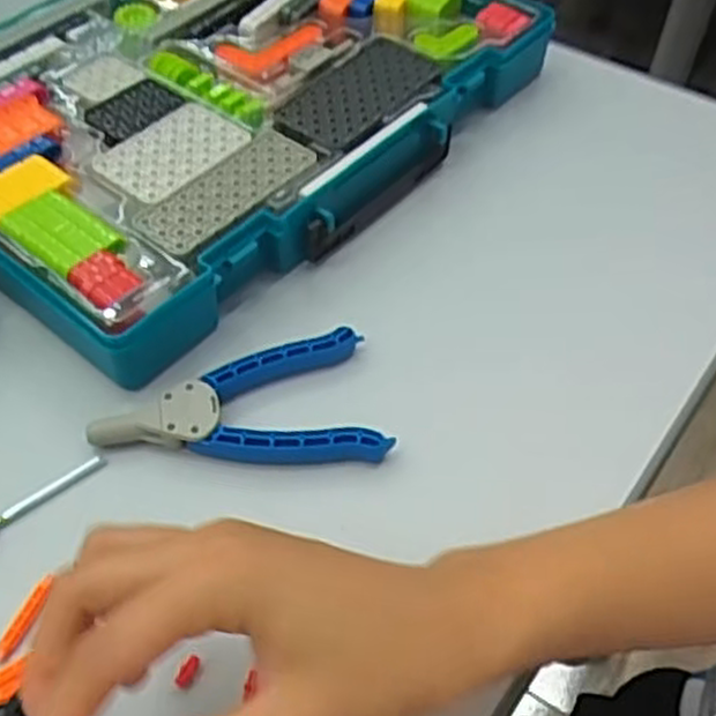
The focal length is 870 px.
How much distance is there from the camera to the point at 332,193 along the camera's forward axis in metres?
0.453

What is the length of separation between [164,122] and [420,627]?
32.4 cm

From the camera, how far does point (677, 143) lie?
1.898 ft

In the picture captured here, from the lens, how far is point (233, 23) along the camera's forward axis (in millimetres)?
544

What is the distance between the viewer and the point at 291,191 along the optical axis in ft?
1.476

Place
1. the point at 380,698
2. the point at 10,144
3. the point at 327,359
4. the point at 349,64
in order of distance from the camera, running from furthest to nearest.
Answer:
the point at 349,64 → the point at 10,144 → the point at 327,359 → the point at 380,698

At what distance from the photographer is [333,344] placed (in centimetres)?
41.7

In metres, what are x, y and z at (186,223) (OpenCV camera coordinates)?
(-0.085, -0.066, 0.427)

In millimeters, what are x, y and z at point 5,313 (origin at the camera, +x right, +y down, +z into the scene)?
(-181, -23, 440)

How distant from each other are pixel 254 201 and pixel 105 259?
0.264 ft

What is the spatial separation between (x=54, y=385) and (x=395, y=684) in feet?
0.790

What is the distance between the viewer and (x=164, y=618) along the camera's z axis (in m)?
0.242

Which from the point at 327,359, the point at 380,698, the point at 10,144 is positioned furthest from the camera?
the point at 10,144

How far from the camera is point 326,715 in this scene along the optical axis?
0.802ft

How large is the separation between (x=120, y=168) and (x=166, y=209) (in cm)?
4.2

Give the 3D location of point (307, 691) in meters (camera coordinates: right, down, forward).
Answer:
(-0.014, 0.094, 0.244)

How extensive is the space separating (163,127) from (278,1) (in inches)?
5.85

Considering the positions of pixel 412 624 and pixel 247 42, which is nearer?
pixel 412 624

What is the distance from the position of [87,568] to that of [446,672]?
0.114m

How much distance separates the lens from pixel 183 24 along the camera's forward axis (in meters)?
0.537

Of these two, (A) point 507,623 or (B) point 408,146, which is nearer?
(A) point 507,623

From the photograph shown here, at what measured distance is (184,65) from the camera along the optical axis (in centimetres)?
51.5
